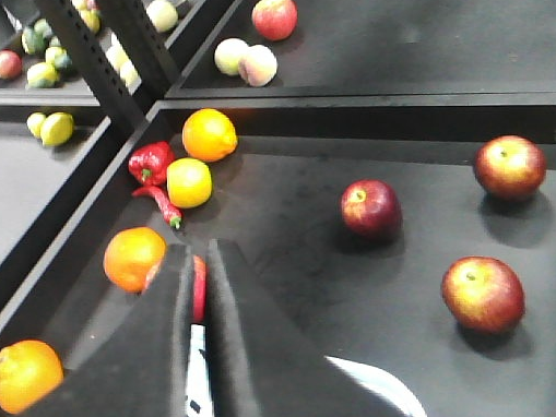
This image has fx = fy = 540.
Is the 3 cm opening of the gripper too small for the dark red apple located at (x=370, y=207)?
Answer:
yep
Tell me which way the dark red apple located at (x=370, y=207) should move sideways to be centred in the frame.
Answer:
left
Is a gripper opening of 8 cm wide enough to fit around the bright red apple located at (x=273, y=14)?
Answer:
nope
